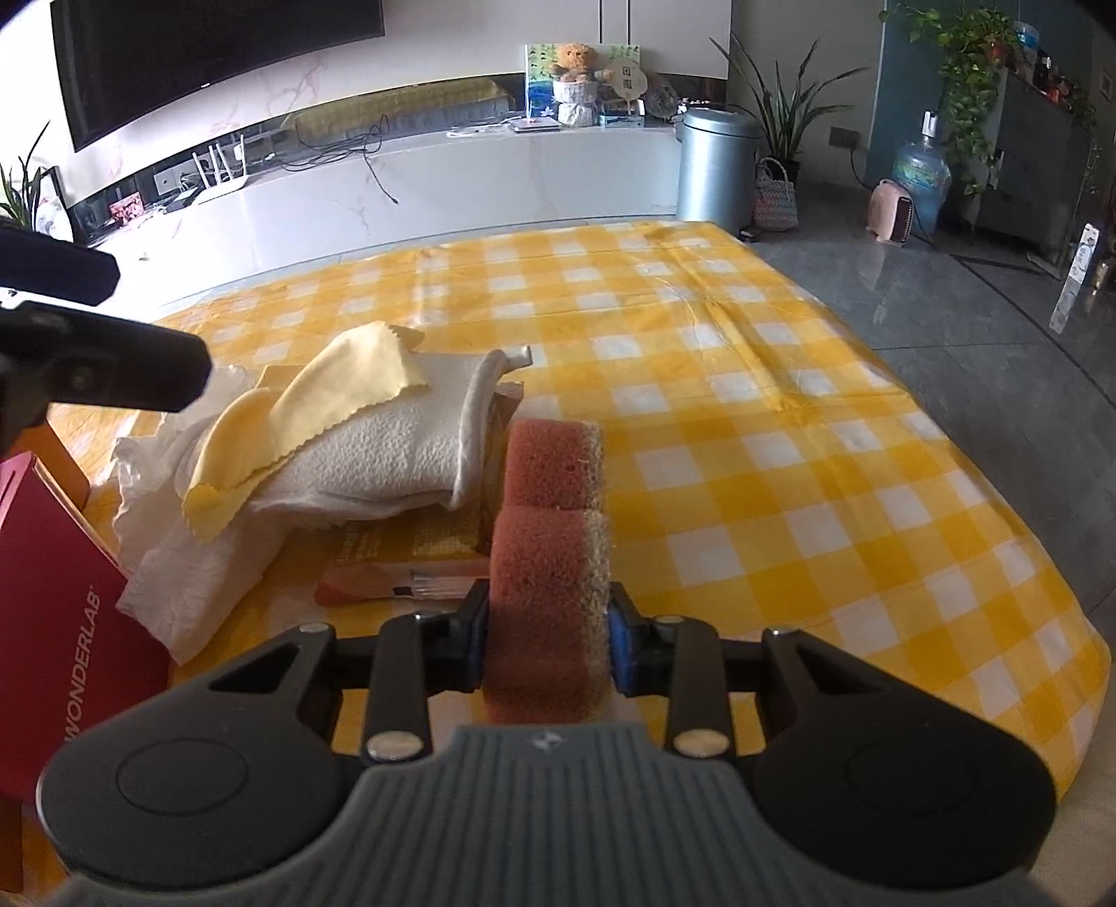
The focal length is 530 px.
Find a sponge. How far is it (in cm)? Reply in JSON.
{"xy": [548, 558], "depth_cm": 12.0}
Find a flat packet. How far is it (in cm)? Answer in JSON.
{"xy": [412, 558], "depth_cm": 19.5}
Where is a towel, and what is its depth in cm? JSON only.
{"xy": [391, 454], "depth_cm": 17.9}
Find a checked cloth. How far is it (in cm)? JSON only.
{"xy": [767, 433], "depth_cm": 27.3}
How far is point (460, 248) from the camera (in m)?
0.45
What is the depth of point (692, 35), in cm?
129.8
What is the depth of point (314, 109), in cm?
129.1
